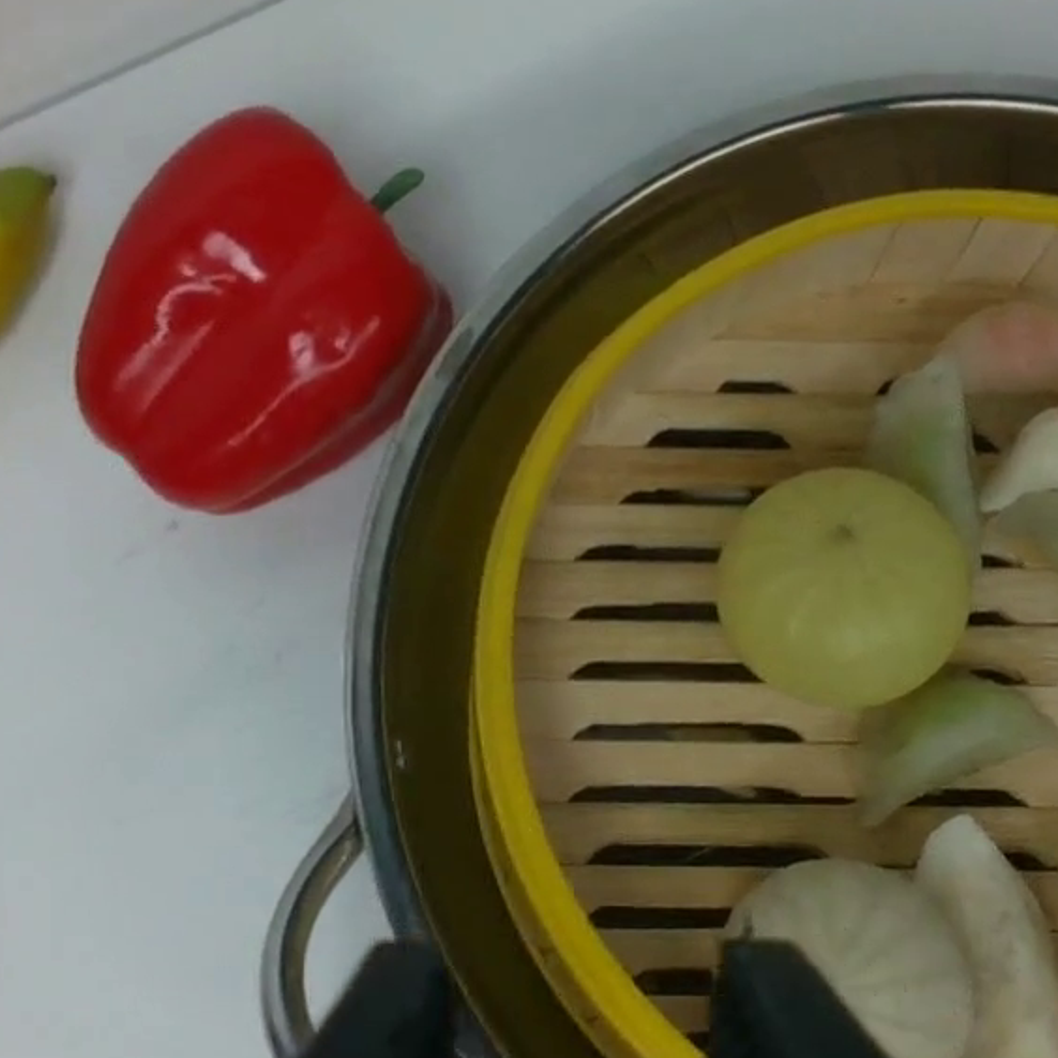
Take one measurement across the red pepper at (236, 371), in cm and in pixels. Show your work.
Physical size ≈ 8.7 cm
Opposite edges: (173, 499), (340, 165)
Size in pixels = √((340 - 173)² + (499 - 165)²) = 373 px
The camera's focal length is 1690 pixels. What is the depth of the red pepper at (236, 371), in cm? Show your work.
Distance from the camera = focal length · physical size / size in pixels = 1690 · 8.7 / 373 = 39.4 cm
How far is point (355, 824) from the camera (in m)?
0.347
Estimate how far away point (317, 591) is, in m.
0.432
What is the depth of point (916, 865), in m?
0.378
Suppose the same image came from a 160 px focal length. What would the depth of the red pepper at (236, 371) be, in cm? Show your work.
Distance from the camera = focal length · physical size / size in pixels = 160 · 8.7 / 373 = 3.7 cm
